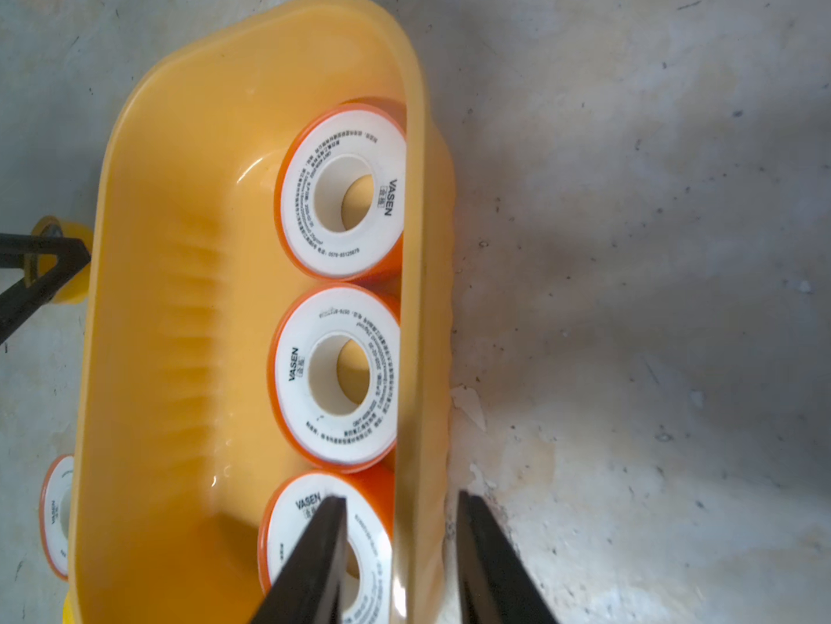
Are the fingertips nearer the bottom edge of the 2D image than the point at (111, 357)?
Yes.
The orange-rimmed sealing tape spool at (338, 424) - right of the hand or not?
No
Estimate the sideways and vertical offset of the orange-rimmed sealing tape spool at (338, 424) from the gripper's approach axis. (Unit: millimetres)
Go 20mm left and 24mm down.
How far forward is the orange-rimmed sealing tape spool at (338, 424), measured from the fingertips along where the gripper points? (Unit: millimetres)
55mm ahead.
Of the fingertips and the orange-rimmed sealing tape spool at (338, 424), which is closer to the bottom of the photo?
The fingertips are closer to the bottom edge than the orange-rimmed sealing tape spool at (338, 424).
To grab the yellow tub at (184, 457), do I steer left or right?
Hmm, left.
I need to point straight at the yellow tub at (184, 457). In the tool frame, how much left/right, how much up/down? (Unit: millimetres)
Go 104mm left and 69mm down.
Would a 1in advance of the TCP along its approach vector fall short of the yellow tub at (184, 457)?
Yes
